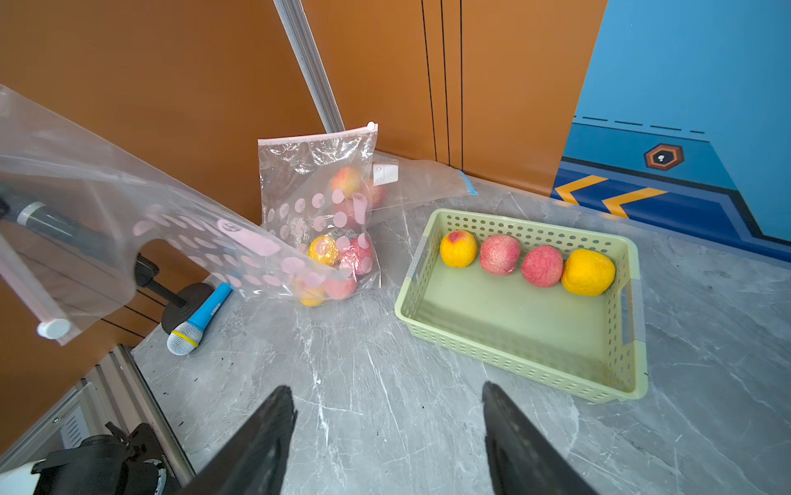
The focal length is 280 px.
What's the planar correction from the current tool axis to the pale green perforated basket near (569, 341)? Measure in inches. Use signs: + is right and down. 10.4, 8.4
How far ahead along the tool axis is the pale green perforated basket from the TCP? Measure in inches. 9.5
